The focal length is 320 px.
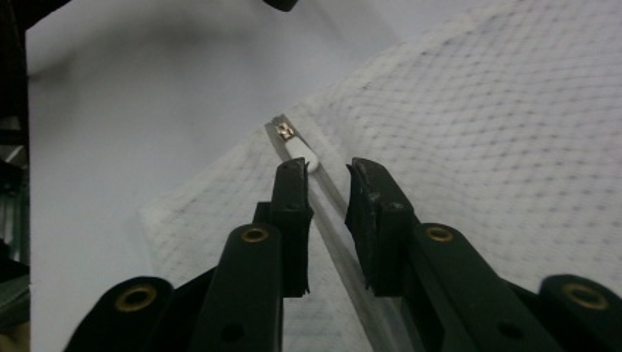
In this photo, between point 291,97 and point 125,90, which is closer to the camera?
point 291,97

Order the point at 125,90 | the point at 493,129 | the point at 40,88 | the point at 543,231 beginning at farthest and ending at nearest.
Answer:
the point at 40,88
the point at 125,90
the point at 493,129
the point at 543,231

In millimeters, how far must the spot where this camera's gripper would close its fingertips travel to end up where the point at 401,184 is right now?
36

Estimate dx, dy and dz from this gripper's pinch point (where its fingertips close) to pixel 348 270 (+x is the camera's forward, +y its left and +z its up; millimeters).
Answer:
(13, -6, -31)

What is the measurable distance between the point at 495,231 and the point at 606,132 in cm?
6.0

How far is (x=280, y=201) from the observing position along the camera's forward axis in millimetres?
80

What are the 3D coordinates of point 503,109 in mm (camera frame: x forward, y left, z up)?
(139, -85, 29)

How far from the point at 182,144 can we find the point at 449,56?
148mm

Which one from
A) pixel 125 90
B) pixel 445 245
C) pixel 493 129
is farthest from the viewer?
pixel 125 90

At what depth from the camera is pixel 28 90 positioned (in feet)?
0.807

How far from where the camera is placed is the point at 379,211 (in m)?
0.074

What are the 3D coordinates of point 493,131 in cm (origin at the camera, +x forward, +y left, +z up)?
(13.6, -7.8, 1.9)

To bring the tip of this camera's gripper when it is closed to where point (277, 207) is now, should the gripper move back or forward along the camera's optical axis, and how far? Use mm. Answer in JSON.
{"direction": "back", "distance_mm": 35}

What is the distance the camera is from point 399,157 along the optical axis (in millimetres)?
140

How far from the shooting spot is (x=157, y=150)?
181 mm

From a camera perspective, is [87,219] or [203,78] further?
[203,78]

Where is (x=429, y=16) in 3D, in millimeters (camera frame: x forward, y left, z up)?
(175, -65, 87)

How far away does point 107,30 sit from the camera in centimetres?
25.5

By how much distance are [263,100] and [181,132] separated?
5.1 cm

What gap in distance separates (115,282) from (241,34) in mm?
162

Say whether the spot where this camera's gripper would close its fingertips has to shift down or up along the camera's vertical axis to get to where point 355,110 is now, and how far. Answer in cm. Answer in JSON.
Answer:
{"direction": "up", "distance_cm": 3.9}

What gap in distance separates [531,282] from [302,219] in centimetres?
8.9

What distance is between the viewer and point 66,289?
0.156 metres

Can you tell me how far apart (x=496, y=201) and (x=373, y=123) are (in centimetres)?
6.2

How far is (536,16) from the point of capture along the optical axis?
6.09 inches

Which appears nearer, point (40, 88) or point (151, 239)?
point (151, 239)

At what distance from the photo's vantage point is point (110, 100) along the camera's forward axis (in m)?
0.213
